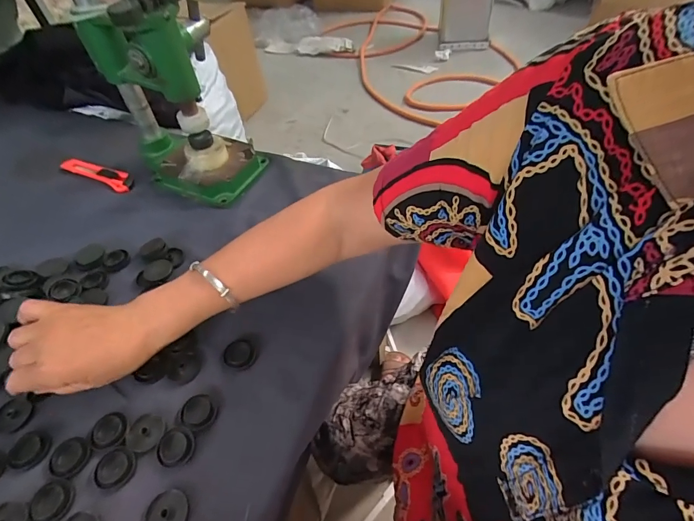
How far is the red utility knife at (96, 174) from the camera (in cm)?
59.6
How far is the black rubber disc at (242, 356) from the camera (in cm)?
39.0
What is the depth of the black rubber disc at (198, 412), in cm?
35.6
